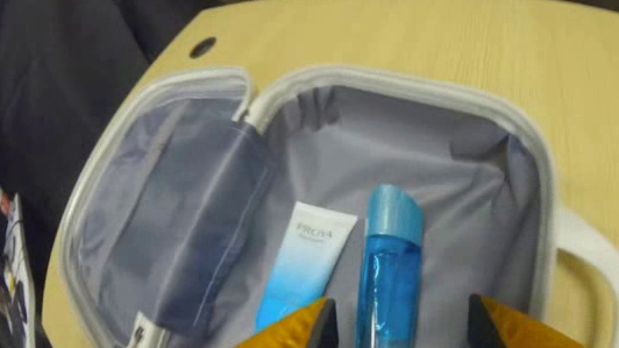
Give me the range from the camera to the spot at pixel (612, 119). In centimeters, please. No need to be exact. 24 cm, roughly.
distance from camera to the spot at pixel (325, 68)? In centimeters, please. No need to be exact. About 26 cm from the camera.
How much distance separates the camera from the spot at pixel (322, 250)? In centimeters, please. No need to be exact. It's 25 cm away.
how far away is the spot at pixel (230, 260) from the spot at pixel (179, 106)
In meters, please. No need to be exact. It comes to 0.21 m.
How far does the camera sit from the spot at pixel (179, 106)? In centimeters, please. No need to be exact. It's about 36 cm away.
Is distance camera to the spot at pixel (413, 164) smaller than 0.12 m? no
